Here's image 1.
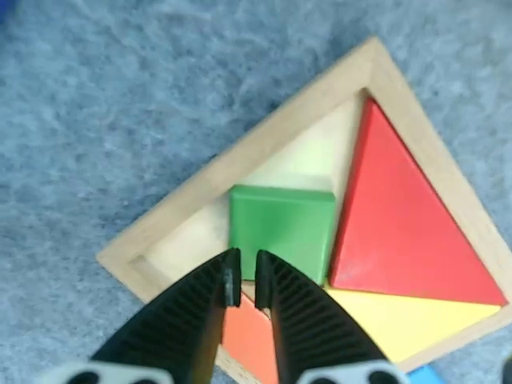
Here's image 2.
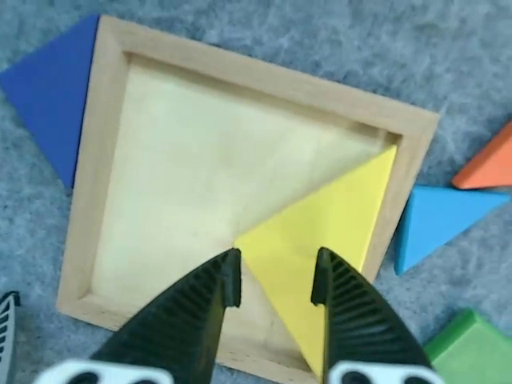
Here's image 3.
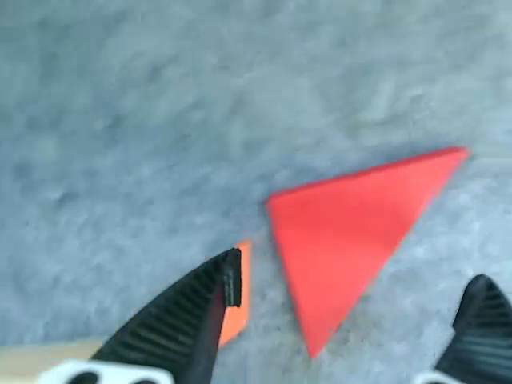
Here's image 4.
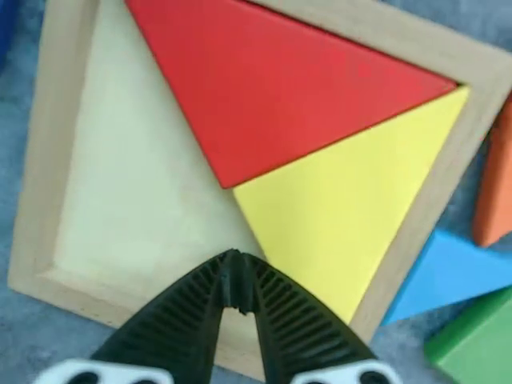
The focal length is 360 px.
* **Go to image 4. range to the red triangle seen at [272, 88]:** 0.110 meters
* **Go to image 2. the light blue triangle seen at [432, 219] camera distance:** 0.131 meters
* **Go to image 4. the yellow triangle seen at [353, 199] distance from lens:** 0.117 meters
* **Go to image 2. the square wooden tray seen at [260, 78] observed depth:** 0.129 meters
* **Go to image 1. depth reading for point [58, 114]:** 0.120 meters
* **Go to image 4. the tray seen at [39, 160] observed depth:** 0.124 meters
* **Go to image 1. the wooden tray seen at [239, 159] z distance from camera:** 0.117 meters
